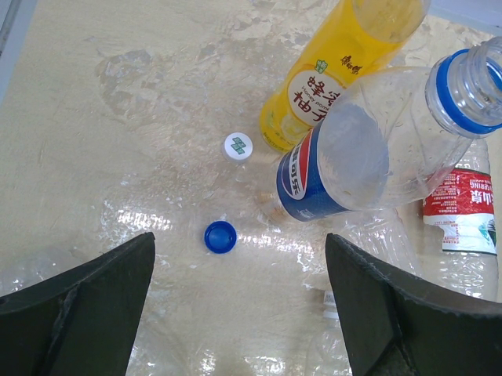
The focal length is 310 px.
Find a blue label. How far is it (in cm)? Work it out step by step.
Position in the image: (303, 196)
Edge pixels: (296, 147), (317, 218)
Apparent size = √((317 - 296)² + (218 - 147)²) = 74 px
Real size ≈ 5.2 cm
Depth = focal length × real size / apparent size = 310 × 5.2 / 74 = 21.8 cm
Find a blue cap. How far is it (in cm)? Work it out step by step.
Position in the image: (220, 235)
Edge pixels: (204, 237), (236, 237)
Apparent size = 236 - 204 = 32 px
Real size ≈ 3.0 cm
Depth = focal length × real size / apparent size = 310 × 3.0 / 32 = 29.1 cm
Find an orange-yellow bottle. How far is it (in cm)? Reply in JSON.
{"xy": [363, 33], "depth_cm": 16.3}
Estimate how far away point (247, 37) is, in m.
0.343
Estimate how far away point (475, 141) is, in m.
0.314
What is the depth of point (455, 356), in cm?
5.6
